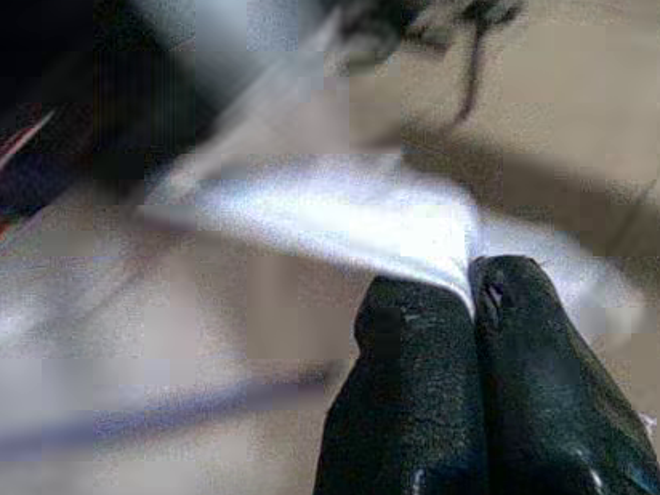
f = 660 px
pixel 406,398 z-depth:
6 centimeters.
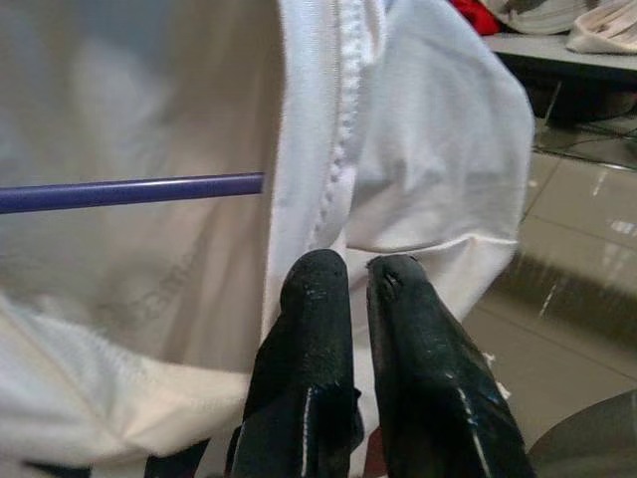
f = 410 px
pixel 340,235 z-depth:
13 centimeters.
